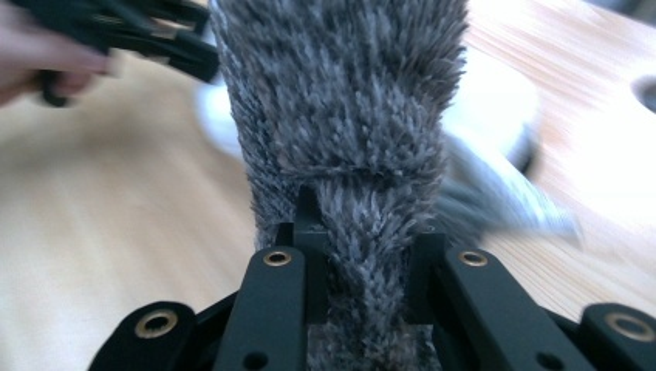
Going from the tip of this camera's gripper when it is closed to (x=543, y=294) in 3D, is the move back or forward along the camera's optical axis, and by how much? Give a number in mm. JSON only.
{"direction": "forward", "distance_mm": 98}

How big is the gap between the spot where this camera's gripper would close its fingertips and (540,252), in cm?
17.9

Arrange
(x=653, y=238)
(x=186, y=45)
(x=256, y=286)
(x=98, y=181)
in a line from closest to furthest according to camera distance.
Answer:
(x=256, y=286)
(x=186, y=45)
(x=653, y=238)
(x=98, y=181)

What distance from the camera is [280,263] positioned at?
0.070 metres

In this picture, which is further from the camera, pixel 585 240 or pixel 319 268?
pixel 585 240

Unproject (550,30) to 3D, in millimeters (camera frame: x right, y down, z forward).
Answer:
(225, -156, 336)

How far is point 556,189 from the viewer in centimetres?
24.6

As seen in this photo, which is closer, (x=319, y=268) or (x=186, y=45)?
(x=319, y=268)

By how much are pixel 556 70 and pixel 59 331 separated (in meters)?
0.449

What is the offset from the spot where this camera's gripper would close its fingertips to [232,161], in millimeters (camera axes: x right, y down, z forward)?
(-88, -26, 172)

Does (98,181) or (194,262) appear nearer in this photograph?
(194,262)

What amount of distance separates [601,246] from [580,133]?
0.098m

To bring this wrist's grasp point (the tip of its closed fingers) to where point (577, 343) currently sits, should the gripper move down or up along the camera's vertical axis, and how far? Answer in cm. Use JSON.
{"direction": "down", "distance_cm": 2.2}

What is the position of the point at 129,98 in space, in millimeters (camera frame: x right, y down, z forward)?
(-199, -87, 335)

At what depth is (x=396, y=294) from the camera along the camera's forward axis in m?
0.082

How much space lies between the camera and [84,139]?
0.311 m

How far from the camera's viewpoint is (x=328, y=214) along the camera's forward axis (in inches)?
3.19

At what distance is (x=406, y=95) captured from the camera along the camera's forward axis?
0.074 m

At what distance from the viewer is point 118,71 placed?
35.8 centimetres

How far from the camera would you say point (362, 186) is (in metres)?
0.079

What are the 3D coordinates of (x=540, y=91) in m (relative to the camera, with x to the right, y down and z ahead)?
(0.189, -0.082, 0.296)

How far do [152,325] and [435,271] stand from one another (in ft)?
0.188

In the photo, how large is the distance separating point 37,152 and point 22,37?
16.0 centimetres

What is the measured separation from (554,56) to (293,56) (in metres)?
0.346

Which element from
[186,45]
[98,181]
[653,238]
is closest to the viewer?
[186,45]

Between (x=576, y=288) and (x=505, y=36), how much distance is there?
25.1cm

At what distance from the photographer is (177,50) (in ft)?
0.652
